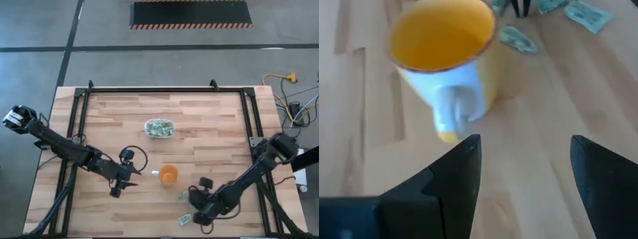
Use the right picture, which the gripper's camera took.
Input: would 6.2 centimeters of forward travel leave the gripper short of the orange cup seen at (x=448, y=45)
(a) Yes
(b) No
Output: (a)
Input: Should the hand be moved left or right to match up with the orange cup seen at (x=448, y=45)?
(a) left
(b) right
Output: (a)
